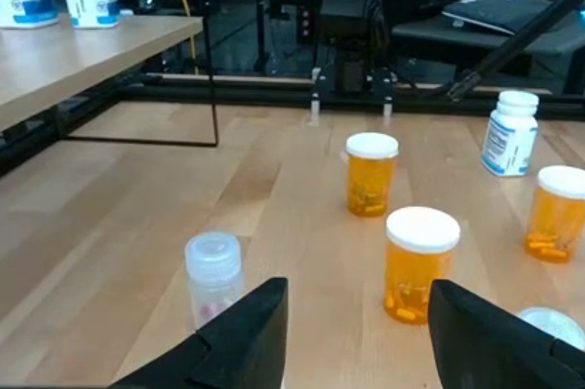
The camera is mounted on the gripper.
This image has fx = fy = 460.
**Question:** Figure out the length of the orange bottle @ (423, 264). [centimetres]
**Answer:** 7.6 cm

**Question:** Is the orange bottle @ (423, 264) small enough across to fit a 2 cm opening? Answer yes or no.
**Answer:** no

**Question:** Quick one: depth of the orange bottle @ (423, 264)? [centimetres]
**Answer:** 28.2 cm

